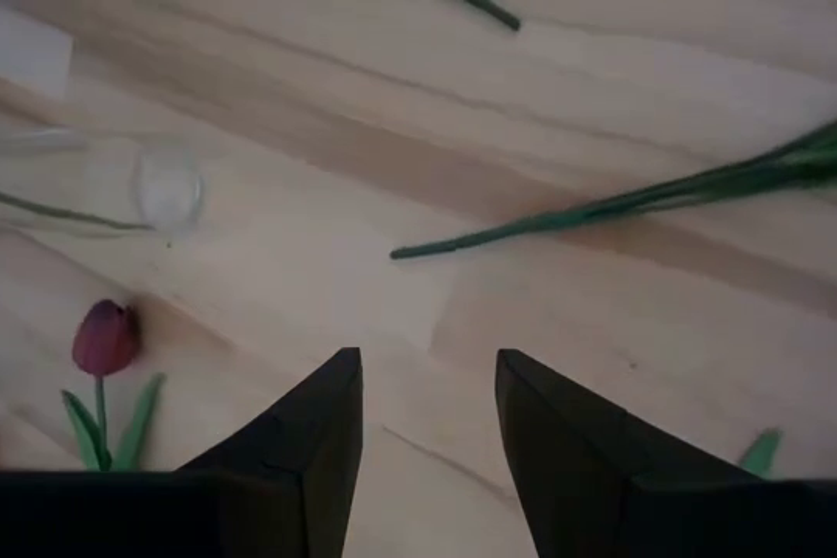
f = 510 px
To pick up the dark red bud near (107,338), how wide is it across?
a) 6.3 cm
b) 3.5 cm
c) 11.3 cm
b
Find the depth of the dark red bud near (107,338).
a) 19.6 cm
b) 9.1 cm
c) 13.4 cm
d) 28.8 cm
d
